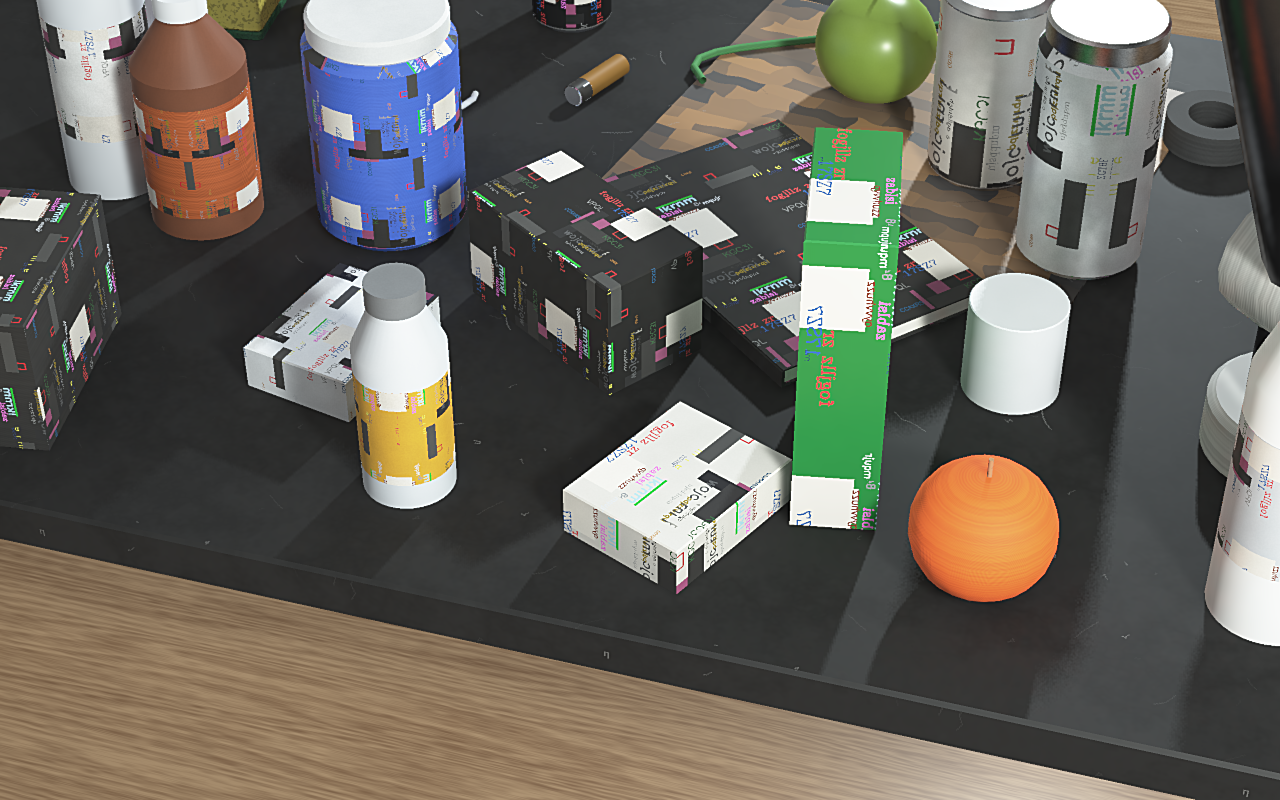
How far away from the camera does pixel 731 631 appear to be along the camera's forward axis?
1105 mm

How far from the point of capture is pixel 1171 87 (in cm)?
149.3

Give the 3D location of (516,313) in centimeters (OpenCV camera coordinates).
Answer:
(-6.8, -4.8, 128.9)

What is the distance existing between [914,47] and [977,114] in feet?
0.301

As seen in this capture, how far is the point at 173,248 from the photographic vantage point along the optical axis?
4.445 feet

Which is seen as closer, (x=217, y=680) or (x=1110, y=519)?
(x=1110, y=519)

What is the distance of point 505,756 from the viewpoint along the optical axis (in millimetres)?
1911

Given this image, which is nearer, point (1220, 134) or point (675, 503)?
point (675, 503)

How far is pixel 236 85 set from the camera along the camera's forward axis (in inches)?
51.83

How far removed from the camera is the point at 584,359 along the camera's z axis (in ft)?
4.101

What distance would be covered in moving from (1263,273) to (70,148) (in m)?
0.693

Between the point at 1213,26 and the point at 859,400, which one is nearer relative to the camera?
the point at 859,400

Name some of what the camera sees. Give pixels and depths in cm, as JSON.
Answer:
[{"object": "jar", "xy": [384, 120], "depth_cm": 129.0}, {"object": "box", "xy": [677, 496], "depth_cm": 113.9}]

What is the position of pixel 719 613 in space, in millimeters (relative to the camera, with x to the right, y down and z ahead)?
(38, 102, 1115)

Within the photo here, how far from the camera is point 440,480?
1.173m

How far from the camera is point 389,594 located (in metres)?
1.134

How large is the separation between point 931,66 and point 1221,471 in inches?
14.92

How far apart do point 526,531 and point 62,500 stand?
0.778 ft
